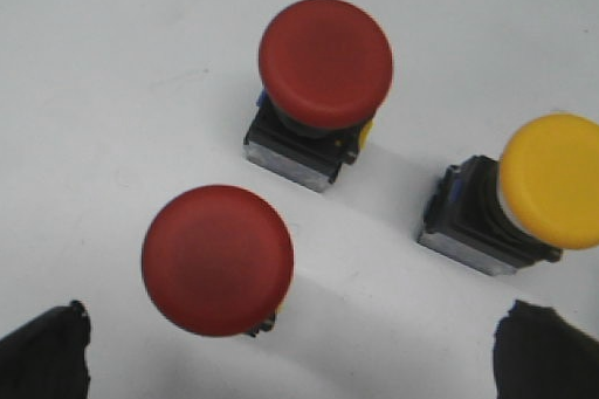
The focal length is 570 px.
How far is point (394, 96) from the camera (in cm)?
24.2
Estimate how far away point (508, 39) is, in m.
0.253
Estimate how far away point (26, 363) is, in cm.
8.1
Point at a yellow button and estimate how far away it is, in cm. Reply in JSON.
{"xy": [566, 185], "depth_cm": 15.9}
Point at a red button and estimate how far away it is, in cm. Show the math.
Pixel: (218, 259)
Endpoints: (142, 260), (293, 260)
Span in the image = 293 − 142 = 151 px
True span ≈ 3.8 cm
Distance from the camera = focal length × true span / span in the image = 570 × 3.8 / 151 = 14.3 cm
